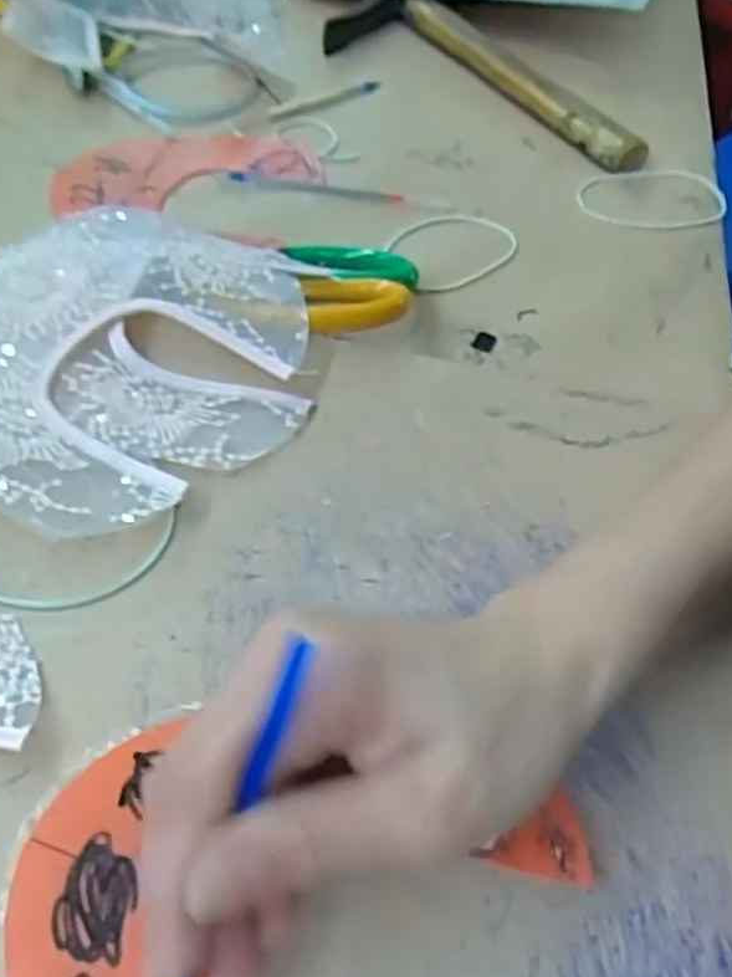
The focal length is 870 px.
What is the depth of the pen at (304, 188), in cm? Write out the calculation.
Edge pixels: (223, 175), (405, 202)
Actual span parallel to the image plane ≈ 10.0 cm
Apparent span = √((405 − 223)² + (202 − 175)²) = 184 px
Distance = focal length × actual span ÷ apparent span = 870 × 10.0 ÷ 184 = 47.3 cm
